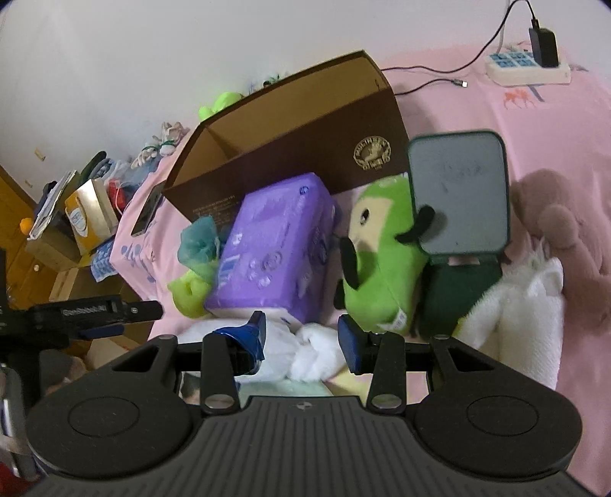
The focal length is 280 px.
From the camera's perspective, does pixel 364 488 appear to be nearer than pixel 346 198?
Yes

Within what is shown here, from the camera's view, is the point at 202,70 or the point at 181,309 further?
the point at 202,70

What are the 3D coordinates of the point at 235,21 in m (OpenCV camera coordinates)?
(-0.171, -0.552, 0.513)

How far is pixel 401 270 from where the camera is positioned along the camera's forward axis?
18.9cm

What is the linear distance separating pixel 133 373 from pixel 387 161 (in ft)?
1.020

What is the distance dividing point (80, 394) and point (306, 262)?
0.684 ft

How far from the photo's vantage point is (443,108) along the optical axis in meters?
0.360

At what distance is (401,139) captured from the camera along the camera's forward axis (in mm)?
282

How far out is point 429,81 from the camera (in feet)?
1.386

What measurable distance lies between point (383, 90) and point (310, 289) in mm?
203

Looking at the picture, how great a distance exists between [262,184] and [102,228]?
25.99 inches

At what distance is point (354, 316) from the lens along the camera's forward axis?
0.655 ft

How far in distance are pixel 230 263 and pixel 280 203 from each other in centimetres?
7.9

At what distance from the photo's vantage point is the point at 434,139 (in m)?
0.158

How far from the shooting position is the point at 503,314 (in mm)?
138

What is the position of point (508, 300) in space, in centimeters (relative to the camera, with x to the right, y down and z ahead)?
(12.1, 3.0, 13.6)

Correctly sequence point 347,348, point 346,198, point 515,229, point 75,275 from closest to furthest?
1. point 347,348
2. point 515,229
3. point 346,198
4. point 75,275

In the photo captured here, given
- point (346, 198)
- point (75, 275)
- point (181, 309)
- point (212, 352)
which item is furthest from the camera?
point (75, 275)

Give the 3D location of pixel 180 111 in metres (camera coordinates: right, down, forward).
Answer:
(-0.399, -0.438, 0.771)

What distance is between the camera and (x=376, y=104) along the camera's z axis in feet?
0.823

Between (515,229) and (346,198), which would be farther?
(346,198)

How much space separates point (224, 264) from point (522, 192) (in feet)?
0.914

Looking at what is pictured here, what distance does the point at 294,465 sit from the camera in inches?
1.52
